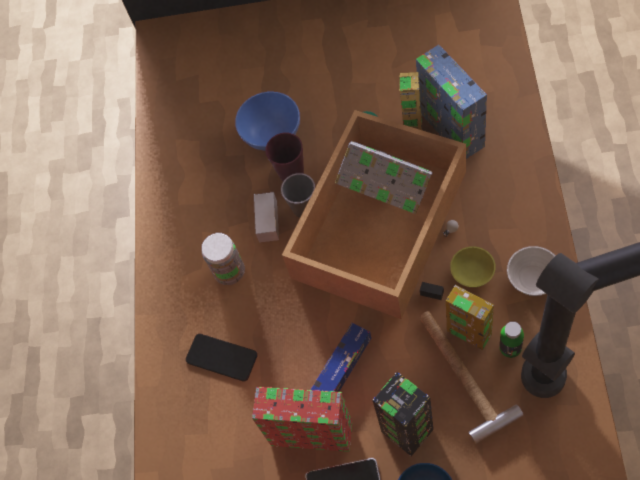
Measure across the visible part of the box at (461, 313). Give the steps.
Real size: about 10.5 cm
Endpoints: (446, 305), (491, 329)
Apparent size = sqrt((491 - 446)^2 + (329 - 305)^2) = 51 px
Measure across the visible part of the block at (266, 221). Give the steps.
Real size: about 10.7 cm
Endpoints: (265, 193), (267, 240)
Apparent size = sqrt((267 - 265)^2 + (240 - 193)^2) = 47 px
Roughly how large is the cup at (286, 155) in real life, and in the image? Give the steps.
Real size: about 9.6 cm
Endpoints: (278, 134), (293, 173)
Apparent size = sqrt((293 - 278)^2 + (173 - 134)^2) = 42 px
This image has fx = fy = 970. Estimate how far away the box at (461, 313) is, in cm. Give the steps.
Distance = focal length * real size / apparent size = 970 * 10.5 / 51 = 199.7 cm
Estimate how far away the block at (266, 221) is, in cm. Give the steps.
Distance = focal length * real size / apparent size = 970 * 10.7 / 47 = 220.8 cm
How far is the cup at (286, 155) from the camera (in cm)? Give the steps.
Distance = focal length * real size / apparent size = 970 * 9.6 / 42 = 221.7 cm
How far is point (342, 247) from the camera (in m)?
2.134
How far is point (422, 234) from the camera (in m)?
1.993
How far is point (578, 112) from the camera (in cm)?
316.7
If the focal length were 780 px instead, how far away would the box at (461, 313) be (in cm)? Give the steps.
Distance = focal length * real size / apparent size = 780 * 10.5 / 51 = 160.6 cm
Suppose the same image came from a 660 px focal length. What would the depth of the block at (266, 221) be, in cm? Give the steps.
Distance = focal length * real size / apparent size = 660 * 10.7 / 47 = 150.3 cm
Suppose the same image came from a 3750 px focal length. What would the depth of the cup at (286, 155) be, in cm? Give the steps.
Distance = focal length * real size / apparent size = 3750 * 9.6 / 42 = 857.1 cm
